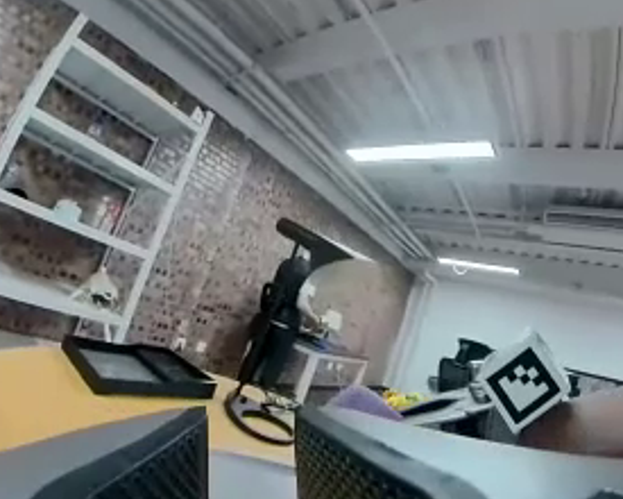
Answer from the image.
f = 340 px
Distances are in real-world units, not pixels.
Distance (the spot at pixel (399, 89), the spot at pixel (528, 87)) - 1.03 m
viewer distance to the spot at pixel (399, 89) - 2.74 m
measured depth of the spot at pixel (75, 187) - 1.95 m
closest to lens, the spot at pixel (171, 336) or the spot at pixel (424, 55) - the spot at pixel (424, 55)
